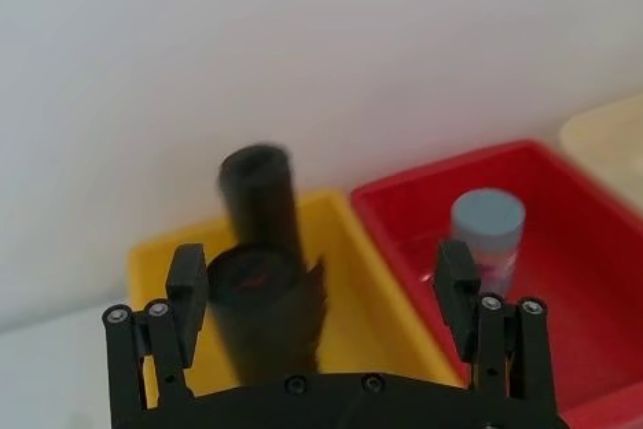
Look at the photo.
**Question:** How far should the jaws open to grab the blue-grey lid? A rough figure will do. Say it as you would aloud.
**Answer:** Five centimetres

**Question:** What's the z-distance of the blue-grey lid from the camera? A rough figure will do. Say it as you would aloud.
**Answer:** Thirty-nine centimetres

